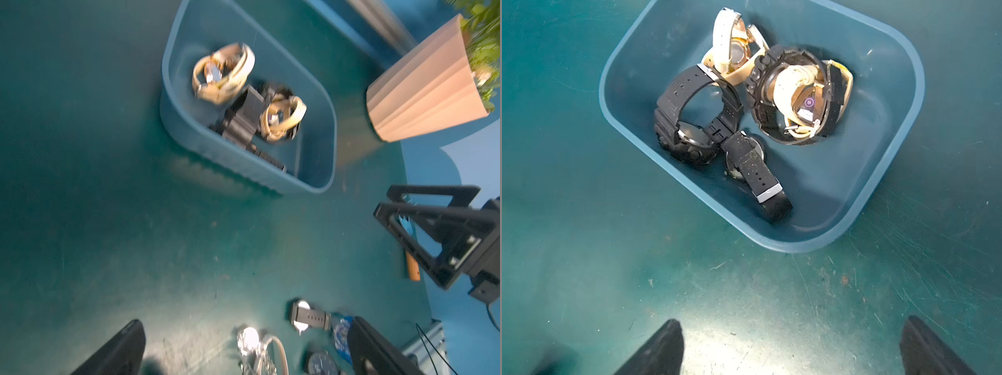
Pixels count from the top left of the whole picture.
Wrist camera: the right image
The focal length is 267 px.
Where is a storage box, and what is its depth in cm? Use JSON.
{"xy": [865, 147], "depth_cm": 23.4}
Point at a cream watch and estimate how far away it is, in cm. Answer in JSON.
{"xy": [735, 51], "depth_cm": 24.2}
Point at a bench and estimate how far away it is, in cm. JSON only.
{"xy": [529, 249], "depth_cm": 28.4}
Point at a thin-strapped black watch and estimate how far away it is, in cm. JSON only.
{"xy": [759, 175], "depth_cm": 22.3}
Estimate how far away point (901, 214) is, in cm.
21.8
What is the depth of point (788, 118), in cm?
21.3
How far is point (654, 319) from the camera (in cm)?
23.9
